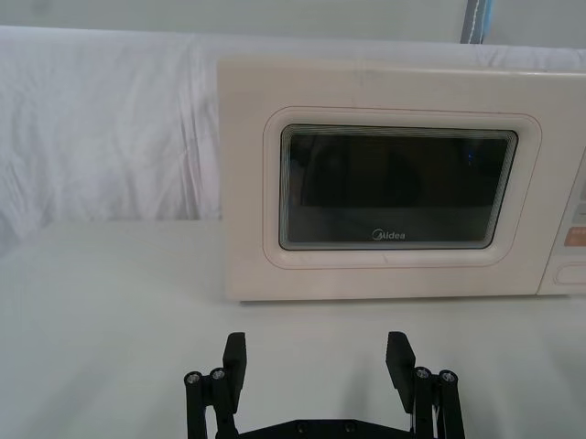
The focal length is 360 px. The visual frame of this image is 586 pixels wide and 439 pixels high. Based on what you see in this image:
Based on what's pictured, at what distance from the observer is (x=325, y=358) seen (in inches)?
12.97

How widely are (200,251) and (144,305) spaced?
0.13m

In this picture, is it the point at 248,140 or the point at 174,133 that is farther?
the point at 174,133

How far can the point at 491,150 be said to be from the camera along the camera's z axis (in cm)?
34.6

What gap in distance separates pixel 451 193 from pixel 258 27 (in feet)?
2.11

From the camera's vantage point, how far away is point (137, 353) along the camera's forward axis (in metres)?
0.33

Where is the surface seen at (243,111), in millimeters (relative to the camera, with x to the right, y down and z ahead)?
(-44, -91, 303)

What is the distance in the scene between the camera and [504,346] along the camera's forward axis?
13.77 inches

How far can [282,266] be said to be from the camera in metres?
0.37

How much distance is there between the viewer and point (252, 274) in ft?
1.20

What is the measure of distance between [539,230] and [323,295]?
23.9cm

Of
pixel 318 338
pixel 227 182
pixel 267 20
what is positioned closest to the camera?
pixel 227 182

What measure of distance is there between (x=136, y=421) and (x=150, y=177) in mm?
469

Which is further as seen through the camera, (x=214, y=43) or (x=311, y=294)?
(x=214, y=43)

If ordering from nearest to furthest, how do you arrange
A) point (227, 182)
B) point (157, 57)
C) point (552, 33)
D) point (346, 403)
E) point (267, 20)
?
point (346, 403) → point (227, 182) → point (157, 57) → point (267, 20) → point (552, 33)

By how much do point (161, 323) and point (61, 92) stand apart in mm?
456

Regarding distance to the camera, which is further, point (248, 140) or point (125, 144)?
point (125, 144)

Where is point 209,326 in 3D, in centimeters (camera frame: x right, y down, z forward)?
(-8.8, 10.8, 36.8)

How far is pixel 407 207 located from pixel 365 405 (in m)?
0.19

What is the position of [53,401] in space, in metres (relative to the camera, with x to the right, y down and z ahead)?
(-0.190, 0.143, 0.283)

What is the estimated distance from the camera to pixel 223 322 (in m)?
0.37

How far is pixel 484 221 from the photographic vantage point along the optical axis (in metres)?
0.38

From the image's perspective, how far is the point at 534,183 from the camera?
0.36m
